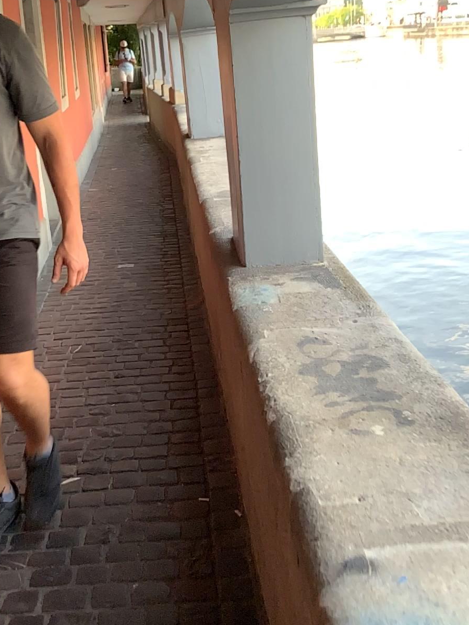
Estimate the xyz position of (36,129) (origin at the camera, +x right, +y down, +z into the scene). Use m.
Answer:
(-0.53, -0.49, 2.20)

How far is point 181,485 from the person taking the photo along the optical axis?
2707mm

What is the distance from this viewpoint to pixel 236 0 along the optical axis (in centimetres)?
252

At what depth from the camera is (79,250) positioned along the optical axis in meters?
2.23

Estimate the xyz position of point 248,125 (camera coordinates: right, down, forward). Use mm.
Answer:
(46, -616, 2724)

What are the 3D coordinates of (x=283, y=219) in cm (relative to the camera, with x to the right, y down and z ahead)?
(16, -31, 279)

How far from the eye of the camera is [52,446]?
9.74 ft

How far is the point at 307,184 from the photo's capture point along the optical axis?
2.79 metres

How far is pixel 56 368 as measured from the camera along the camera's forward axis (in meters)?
3.67

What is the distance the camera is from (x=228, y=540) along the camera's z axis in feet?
7.94

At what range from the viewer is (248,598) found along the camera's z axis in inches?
85.8

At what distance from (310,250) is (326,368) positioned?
92 centimetres

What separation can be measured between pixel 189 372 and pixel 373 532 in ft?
7.31

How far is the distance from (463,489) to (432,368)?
1.92 ft

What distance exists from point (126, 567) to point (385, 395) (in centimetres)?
93

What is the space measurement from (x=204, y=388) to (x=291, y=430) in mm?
1669

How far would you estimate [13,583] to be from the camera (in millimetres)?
2268
